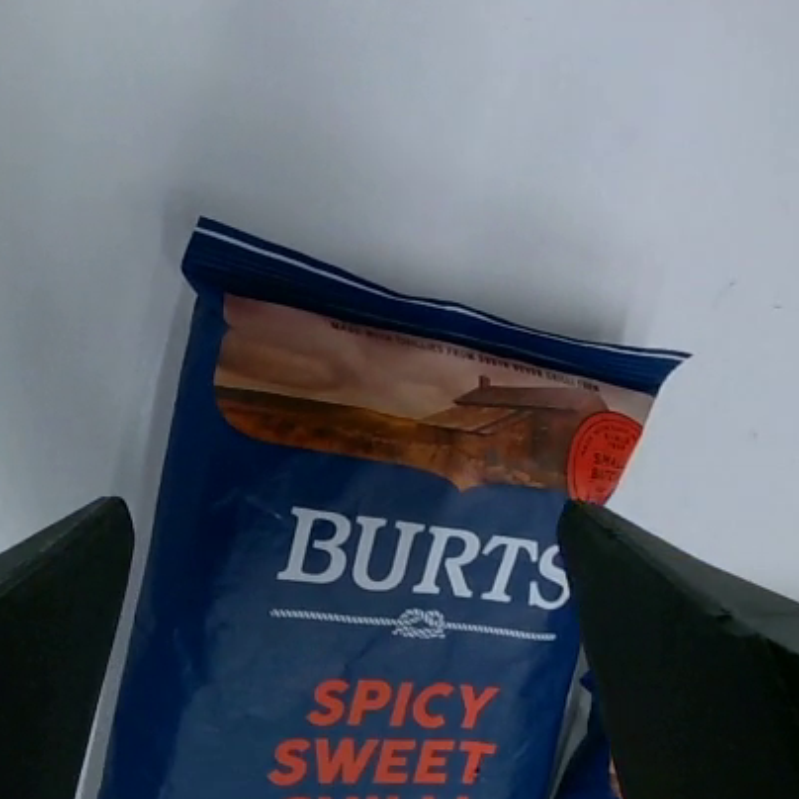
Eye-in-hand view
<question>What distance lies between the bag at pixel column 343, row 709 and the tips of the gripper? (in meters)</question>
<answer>Approx. 0.066 meters</answer>
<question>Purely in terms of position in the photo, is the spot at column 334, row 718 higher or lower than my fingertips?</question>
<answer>Lower</answer>
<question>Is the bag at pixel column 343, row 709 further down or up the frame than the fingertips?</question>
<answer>Down</answer>
